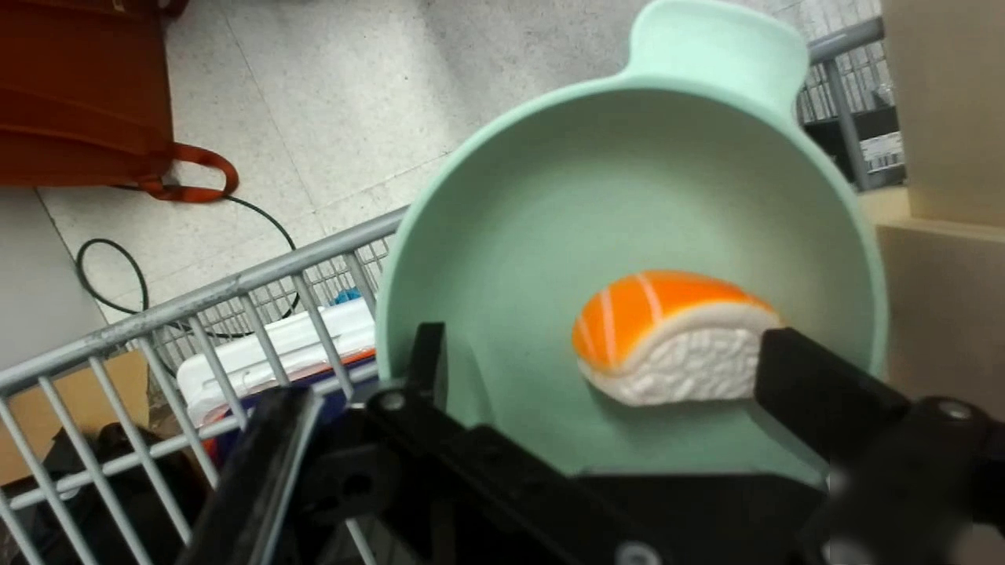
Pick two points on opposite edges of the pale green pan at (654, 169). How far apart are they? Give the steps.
True size ≈ 10.8 cm
Edge pixels: (401, 226), (877, 246)
Size in the image = √((877 - 401)² + (246 - 226)²) = 476 px
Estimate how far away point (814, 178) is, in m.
0.13
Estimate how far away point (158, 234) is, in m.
0.91
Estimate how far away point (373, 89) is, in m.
0.86
